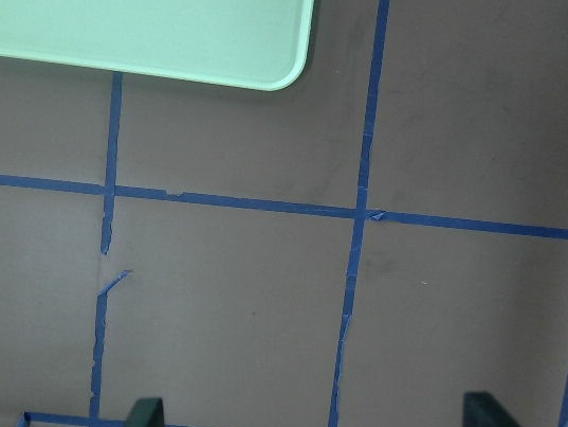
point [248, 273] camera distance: 19 inches.
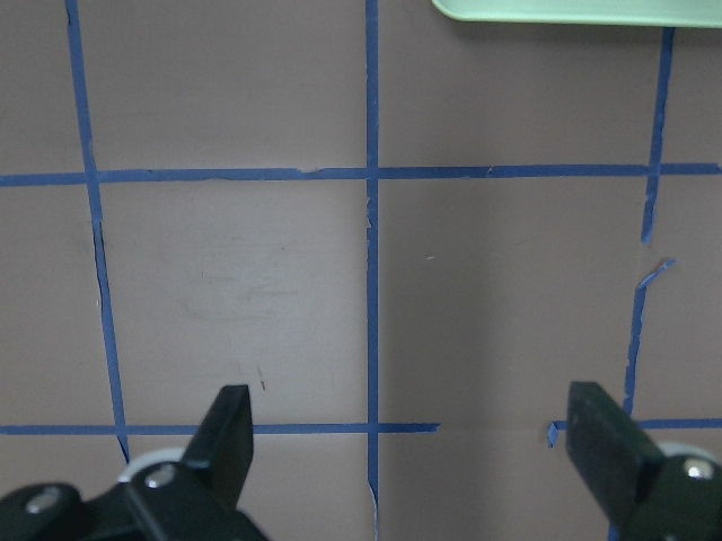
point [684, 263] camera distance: 18 inches.
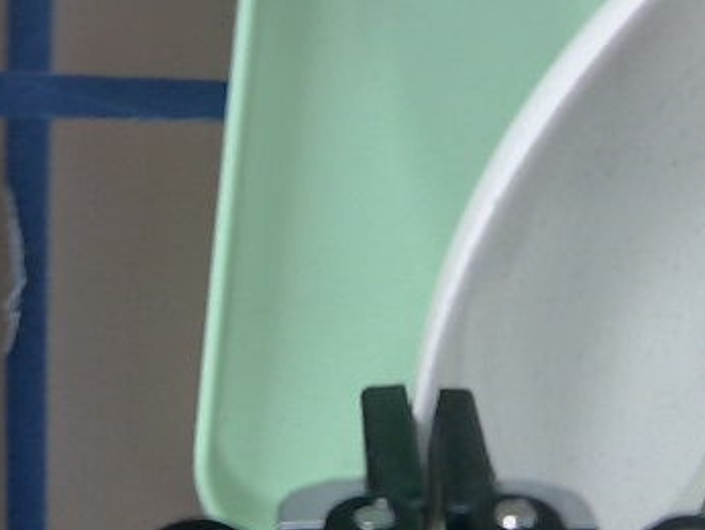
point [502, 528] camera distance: 4 inches.
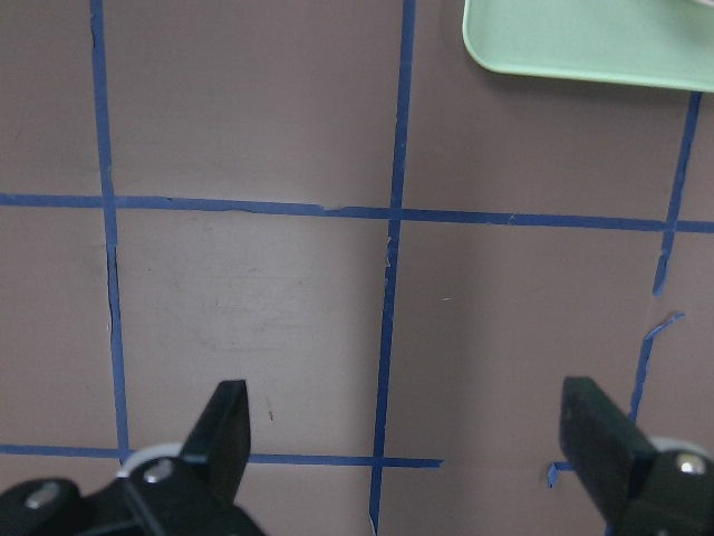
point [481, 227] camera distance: 17 inches.
